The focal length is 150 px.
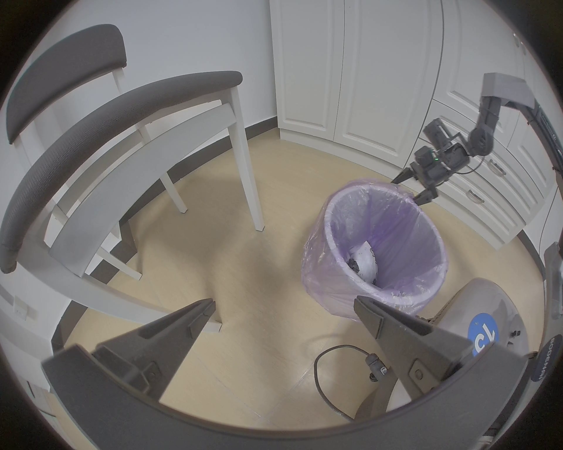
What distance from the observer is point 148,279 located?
403 mm

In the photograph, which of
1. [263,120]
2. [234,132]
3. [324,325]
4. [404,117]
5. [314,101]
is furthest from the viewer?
[263,120]

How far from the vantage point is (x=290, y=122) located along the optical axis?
0.822 meters

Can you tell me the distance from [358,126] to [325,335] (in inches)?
33.34

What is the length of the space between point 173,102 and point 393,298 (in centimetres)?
32.4

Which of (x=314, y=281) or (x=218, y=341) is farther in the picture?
(x=218, y=341)

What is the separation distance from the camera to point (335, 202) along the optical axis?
0.249m

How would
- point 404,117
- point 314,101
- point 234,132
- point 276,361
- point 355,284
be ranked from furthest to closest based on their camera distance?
1. point 314,101
2. point 404,117
3. point 276,361
4. point 234,132
5. point 355,284

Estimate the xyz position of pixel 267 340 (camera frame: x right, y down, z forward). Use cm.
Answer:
(-3.2, 27.9, 31.5)

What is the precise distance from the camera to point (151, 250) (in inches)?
18.63

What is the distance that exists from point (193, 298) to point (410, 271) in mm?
533

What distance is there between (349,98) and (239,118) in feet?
2.045

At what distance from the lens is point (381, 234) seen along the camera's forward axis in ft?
1.059

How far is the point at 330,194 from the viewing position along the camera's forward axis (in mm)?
613

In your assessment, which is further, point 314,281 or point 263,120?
point 263,120

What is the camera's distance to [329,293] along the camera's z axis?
19.3 cm

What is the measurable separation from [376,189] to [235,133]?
0.299 meters

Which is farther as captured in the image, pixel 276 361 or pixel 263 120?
pixel 263 120

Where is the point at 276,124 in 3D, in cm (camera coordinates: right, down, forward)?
(-3.0, -84.2, 111.4)

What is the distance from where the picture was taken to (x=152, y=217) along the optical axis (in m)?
0.577

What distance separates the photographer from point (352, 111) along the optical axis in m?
0.569

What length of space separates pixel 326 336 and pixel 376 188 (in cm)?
35.9

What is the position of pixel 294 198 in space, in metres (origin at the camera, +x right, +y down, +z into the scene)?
(0.058, -0.109, 0.600)
